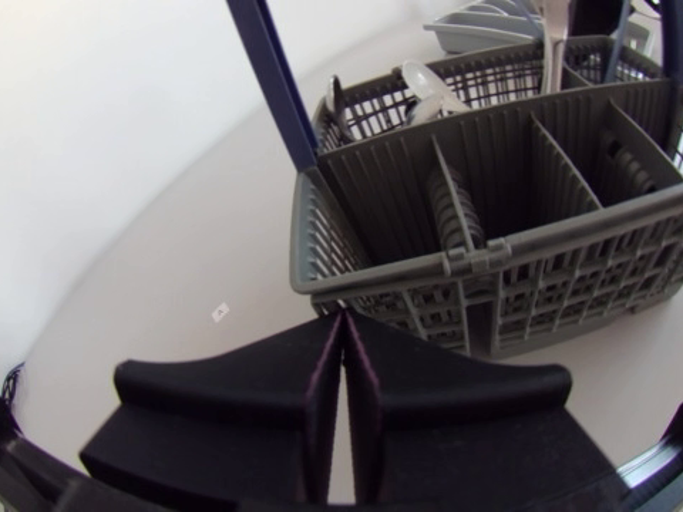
(1) Which of the two, point (x=134, y=309) or point (x=337, y=457), is further from the camera?
Solution: point (x=134, y=309)
(2) hey which is further back, point (x=239, y=104) or point (x=131, y=235)
Solution: point (x=239, y=104)
(3) Please tell me the depth of point (x=241, y=125) as seen from the camera. I need it in centimeters.
Solution: 57.2
(4) Guess how far point (x=76, y=191) is from the lens. I need it in centimeters.
Solution: 42.9
(5) what is distance of point (x=101, y=214) to the camera
I need it in centimeters.
Solution: 48.0
